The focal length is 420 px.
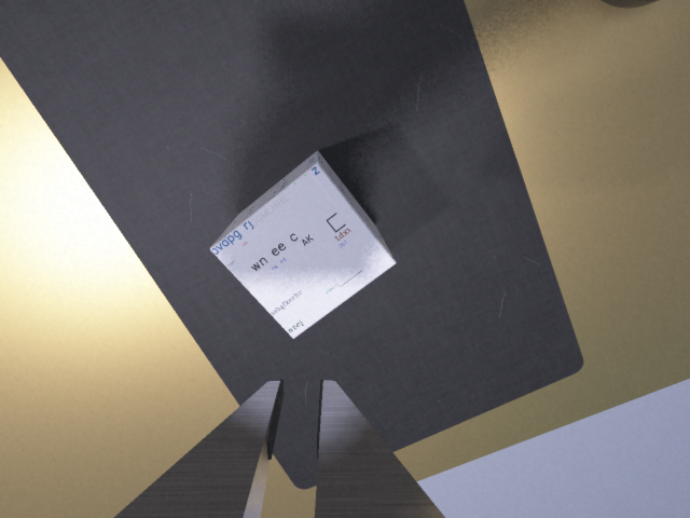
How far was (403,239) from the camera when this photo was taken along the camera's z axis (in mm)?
322

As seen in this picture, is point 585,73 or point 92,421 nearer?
point 585,73

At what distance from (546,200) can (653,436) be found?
145.2 centimetres

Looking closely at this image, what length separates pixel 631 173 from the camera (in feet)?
1.044

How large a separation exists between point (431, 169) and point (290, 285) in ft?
0.471

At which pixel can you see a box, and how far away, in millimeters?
(304,246), 226 millimeters

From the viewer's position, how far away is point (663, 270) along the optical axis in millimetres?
345

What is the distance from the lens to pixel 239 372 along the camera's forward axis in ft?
1.145

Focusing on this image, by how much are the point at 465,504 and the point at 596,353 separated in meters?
1.259

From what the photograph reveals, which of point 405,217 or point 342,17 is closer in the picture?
point 342,17

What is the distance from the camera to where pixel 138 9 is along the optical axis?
0.866 ft

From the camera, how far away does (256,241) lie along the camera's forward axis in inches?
8.78

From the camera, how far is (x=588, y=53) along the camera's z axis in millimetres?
290

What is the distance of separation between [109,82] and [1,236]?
139mm

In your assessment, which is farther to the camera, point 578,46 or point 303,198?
point 578,46

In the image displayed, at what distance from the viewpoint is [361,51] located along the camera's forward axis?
0.279 metres

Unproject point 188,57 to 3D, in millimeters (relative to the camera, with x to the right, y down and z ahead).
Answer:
(-102, -131, 274)

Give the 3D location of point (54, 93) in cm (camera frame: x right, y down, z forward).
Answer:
(-19.0, -10.8, 27.6)
